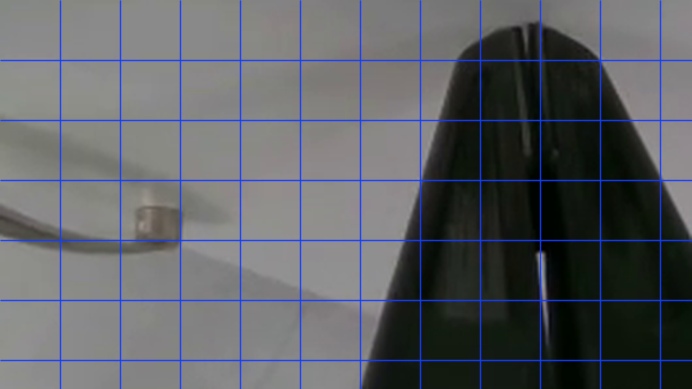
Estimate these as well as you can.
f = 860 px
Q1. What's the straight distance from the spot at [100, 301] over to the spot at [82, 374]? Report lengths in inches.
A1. roughly 3.2 inches

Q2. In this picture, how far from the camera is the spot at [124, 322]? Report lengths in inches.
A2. roughly 41.0 inches

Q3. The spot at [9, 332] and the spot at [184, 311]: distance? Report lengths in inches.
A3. roughly 9.0 inches

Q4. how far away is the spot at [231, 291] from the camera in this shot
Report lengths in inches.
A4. roughly 39.7 inches

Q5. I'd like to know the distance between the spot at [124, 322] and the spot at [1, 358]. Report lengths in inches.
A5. roughly 6.3 inches

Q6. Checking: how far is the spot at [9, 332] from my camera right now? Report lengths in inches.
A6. roughly 43.0 inches

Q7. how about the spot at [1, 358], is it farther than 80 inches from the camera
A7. no

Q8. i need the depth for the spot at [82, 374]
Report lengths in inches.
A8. roughly 41.2 inches

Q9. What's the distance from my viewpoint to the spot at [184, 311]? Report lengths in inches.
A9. roughly 40.1 inches

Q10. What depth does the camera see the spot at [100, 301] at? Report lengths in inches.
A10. roughly 41.7 inches

